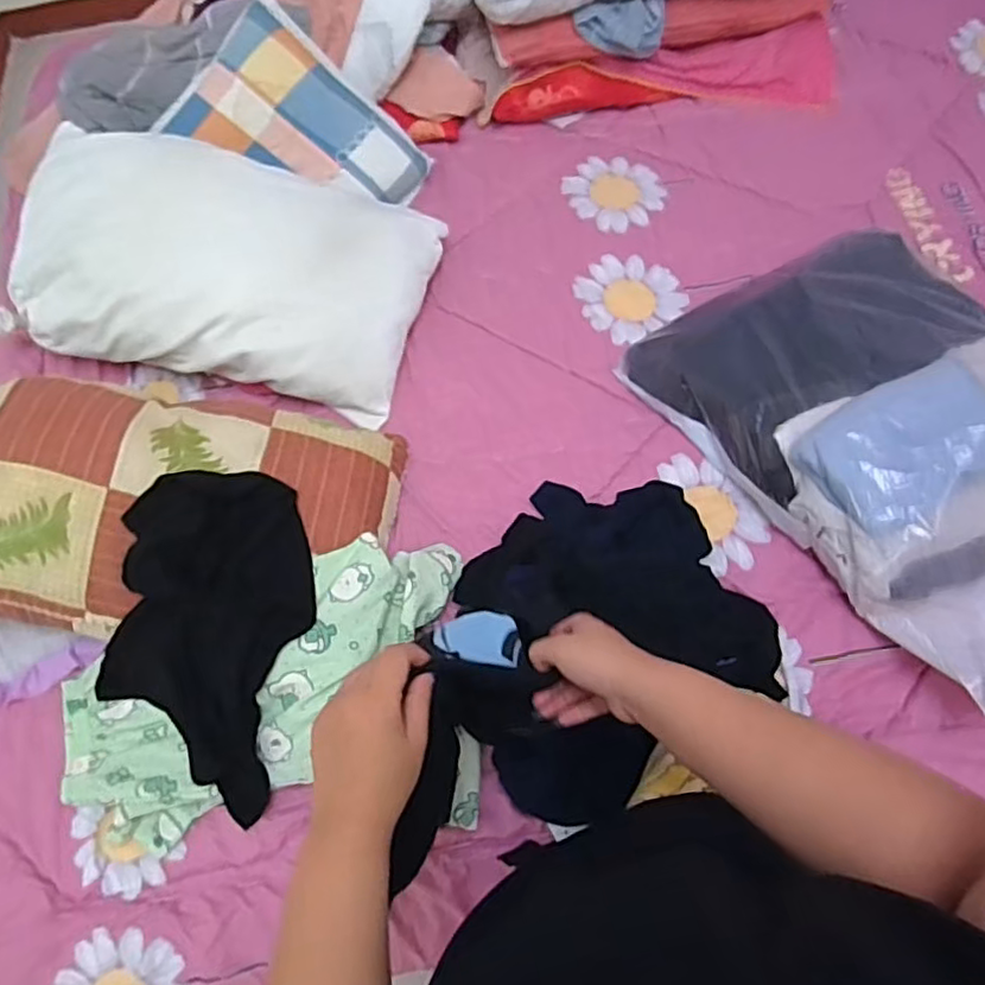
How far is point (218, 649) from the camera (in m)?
0.778
